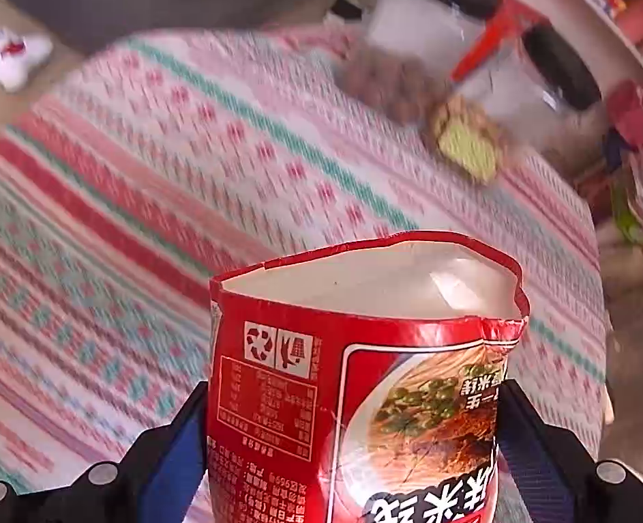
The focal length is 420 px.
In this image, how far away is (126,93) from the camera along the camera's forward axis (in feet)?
0.937

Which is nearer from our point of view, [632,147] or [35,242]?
[35,242]

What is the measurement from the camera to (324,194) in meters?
0.328

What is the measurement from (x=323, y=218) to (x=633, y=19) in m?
1.009

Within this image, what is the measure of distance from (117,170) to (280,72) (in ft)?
0.638

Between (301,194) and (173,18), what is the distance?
37.6cm

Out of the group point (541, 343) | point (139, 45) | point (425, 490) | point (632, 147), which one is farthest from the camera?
point (632, 147)

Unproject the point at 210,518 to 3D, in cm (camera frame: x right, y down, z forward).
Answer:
(-6.5, 14.2, 19.8)

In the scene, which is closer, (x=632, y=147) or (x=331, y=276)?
(x=331, y=276)

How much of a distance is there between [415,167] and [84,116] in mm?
293

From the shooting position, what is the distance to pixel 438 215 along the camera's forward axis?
37.4 centimetres

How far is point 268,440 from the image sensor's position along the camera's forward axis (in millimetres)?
86

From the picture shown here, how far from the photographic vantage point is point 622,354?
2.462ft

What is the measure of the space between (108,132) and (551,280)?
1.487 ft

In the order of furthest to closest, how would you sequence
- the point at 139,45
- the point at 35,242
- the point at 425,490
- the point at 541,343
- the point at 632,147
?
1. the point at 632,147
2. the point at 541,343
3. the point at 139,45
4. the point at 35,242
5. the point at 425,490

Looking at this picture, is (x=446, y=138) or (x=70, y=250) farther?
(x=446, y=138)

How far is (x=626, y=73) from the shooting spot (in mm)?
894

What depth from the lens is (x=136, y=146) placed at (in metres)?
0.273

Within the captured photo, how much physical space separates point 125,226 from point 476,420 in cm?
23.4

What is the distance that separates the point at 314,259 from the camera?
104mm

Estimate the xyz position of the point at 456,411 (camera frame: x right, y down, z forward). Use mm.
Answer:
(31, 35, 91)

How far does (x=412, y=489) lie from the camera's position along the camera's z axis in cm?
8.7

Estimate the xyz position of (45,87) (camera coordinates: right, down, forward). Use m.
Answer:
(-0.440, -0.275, 0.516)
